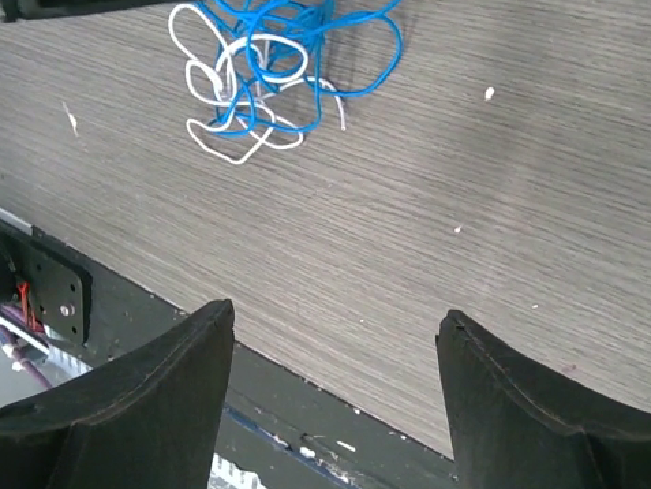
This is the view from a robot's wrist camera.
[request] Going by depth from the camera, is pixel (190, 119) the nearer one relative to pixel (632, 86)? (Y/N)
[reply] N
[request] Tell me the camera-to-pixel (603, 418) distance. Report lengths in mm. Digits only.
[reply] 72
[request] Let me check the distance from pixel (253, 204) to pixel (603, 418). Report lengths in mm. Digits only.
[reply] 251
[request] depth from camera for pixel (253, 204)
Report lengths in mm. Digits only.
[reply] 306
